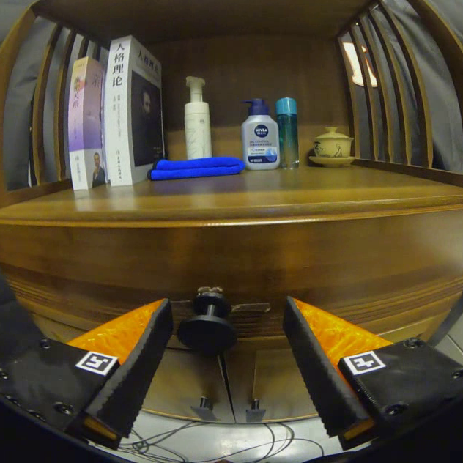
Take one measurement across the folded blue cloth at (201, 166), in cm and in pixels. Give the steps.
True size ≈ 13.2 cm
Endpoints: (151, 170), (243, 164)
Size in pixels = √((243 - 151)² + (170 - 164)²) = 92 px
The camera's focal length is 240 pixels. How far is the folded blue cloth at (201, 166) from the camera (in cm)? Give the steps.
Depth = focal length · true size / size in pixels = 240 · 13.2 / 92 = 34.4 cm
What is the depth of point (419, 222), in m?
0.136
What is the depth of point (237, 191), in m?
0.204
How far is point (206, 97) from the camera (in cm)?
44.3
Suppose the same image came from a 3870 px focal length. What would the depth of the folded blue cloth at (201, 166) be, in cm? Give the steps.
Depth = focal length · true size / size in pixels = 3870 · 13.2 / 92 = 555.3 cm
